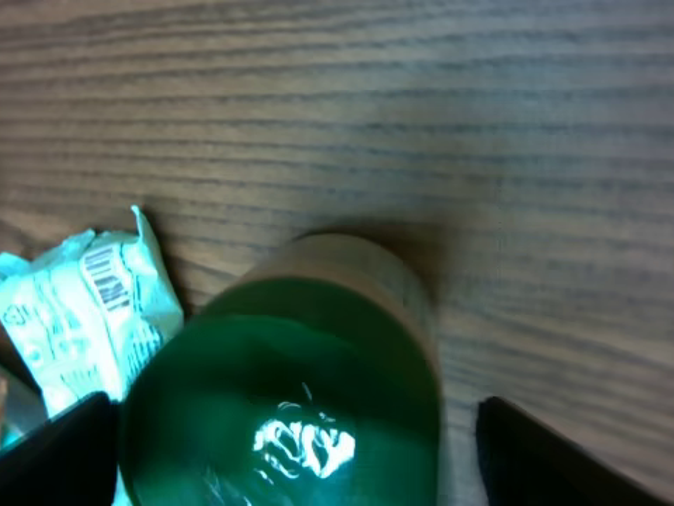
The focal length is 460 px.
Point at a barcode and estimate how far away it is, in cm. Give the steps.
Position in the image: (98, 259)
Edges: (97, 251), (115, 308)
Apparent span = √((115 − 97)² + (308 − 251)²) = 60 px
Physical span ≈ 2.2 cm
Distance = focal length × physical span ÷ apparent span = 460 × 2.2 ÷ 60 = 16.9 cm
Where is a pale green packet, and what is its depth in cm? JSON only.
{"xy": [83, 301], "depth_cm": 17.0}
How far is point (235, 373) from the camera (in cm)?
8.1
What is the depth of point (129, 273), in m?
0.16
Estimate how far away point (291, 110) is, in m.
0.15
